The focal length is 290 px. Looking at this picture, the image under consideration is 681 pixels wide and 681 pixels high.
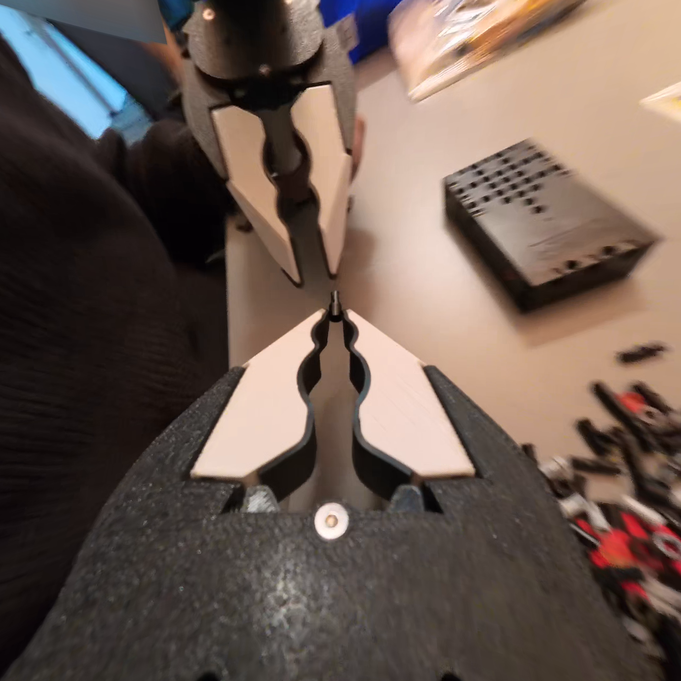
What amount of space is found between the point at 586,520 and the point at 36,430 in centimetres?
24.9

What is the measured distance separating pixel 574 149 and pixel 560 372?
0.17 meters

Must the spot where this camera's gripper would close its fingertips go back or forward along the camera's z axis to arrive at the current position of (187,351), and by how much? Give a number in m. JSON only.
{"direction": "forward", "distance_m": 0.058}

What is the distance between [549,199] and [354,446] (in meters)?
0.17

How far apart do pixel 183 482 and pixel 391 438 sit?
48 mm

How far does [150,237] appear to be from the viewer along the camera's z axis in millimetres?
246

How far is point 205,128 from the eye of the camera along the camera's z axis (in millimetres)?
152

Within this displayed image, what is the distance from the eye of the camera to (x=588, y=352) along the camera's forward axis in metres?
0.14

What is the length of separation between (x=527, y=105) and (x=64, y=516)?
41.0 centimetres

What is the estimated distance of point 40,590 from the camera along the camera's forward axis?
125 mm

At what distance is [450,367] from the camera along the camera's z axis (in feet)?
0.52

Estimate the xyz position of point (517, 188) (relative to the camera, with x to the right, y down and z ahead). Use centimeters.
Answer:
(10.4, -8.9, 16.8)

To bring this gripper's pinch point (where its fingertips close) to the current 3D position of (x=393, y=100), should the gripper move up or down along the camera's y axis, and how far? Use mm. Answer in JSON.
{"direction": "up", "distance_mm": 244}

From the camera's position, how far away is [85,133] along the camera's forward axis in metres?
0.27

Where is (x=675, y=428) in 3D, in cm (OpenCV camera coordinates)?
(13.2, 3.5, 11.2)

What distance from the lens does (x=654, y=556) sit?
9.8cm

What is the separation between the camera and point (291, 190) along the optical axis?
226mm

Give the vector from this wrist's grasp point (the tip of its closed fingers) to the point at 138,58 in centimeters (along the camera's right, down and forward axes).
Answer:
(-67.2, -92.5, 79.9)

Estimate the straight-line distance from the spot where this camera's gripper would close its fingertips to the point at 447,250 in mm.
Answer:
96

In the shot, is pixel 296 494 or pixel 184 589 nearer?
pixel 184 589

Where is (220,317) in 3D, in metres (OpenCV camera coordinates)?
(-0.106, -0.020, 0.251)

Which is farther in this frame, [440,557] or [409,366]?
[409,366]

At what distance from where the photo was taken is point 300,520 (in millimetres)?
52

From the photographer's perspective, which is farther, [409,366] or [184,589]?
[409,366]

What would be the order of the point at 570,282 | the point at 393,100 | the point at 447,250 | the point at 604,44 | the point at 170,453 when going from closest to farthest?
the point at 170,453, the point at 570,282, the point at 447,250, the point at 604,44, the point at 393,100

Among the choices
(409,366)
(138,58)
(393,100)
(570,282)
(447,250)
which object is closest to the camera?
(409,366)

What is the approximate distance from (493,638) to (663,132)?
0.29m
